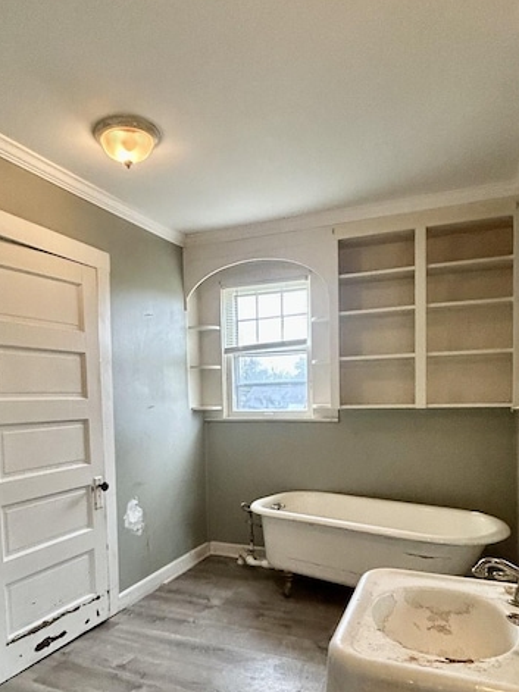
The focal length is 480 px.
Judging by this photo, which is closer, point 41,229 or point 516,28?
point 516,28

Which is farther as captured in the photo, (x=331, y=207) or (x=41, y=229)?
(x=331, y=207)

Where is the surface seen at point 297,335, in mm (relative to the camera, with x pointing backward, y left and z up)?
(-3839, -281, 35)

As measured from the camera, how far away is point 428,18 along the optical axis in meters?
1.83

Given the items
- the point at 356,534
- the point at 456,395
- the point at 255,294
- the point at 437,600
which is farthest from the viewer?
the point at 255,294

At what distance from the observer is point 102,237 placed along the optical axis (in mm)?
3043

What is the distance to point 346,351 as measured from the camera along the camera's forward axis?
12.2 ft

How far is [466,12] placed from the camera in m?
1.82

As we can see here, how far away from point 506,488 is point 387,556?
1048mm

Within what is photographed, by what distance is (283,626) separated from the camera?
261cm

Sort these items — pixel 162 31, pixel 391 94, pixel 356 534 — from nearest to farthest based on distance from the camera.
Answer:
pixel 162 31 → pixel 391 94 → pixel 356 534

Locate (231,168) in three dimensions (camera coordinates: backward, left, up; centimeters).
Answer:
(-283, 17, 93)

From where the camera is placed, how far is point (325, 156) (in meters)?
2.77

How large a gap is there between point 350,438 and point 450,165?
1.84 m

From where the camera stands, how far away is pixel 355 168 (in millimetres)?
2934

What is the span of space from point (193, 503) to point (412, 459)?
1.72 m

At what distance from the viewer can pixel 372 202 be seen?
11.4 ft

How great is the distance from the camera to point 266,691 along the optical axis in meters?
1.97

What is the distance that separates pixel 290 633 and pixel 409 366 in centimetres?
202

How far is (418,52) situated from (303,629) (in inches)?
109

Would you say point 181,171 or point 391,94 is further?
point 181,171

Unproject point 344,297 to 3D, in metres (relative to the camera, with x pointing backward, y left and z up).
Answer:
(-3.75, -0.62, 0.31)

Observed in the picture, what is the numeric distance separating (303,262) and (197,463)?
1.78 m
